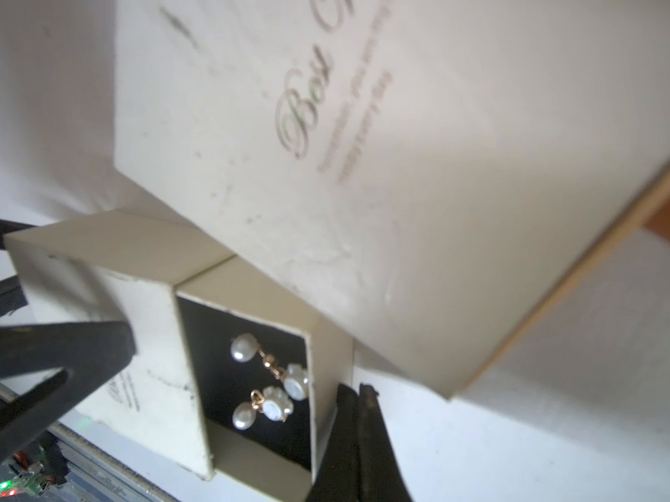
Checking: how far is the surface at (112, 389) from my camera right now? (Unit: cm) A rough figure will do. It's about 11 centimeters away.
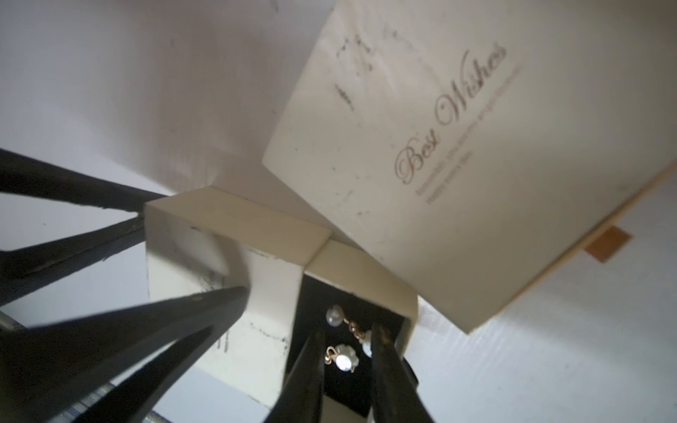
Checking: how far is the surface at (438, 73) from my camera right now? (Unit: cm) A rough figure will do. It's about 7 centimeters away.
